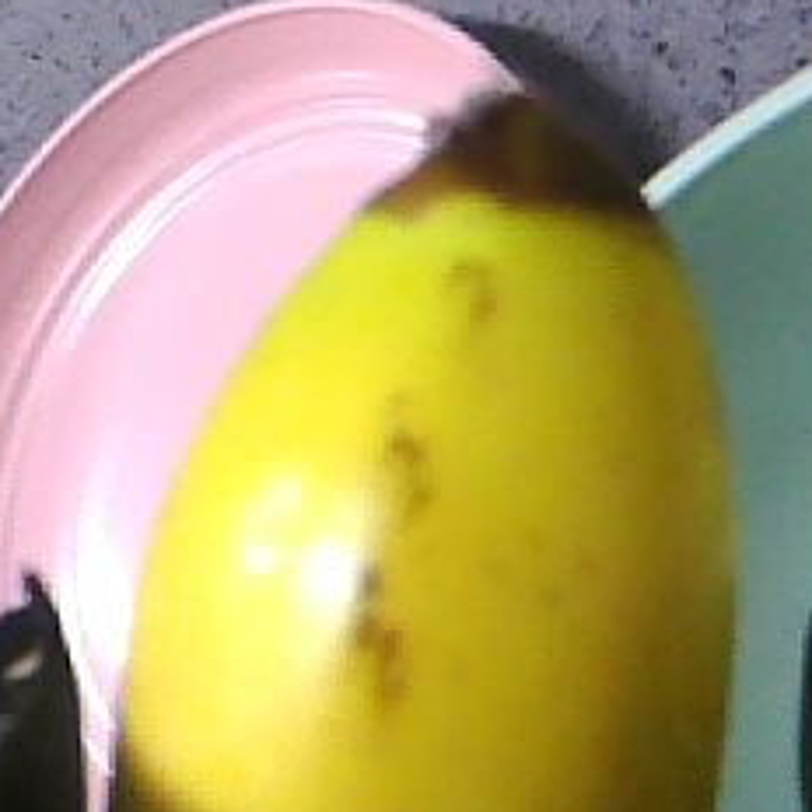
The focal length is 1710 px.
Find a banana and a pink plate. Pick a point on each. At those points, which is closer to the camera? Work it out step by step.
Banana: at (432, 663), depth ≈ 9.1 cm
Pink plate: at (169, 215), depth ≈ 38.8 cm
Comparison: 9.1 < 38.8
Closer: banana
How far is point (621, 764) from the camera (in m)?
0.09
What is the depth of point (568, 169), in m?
0.10
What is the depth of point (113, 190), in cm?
39.6
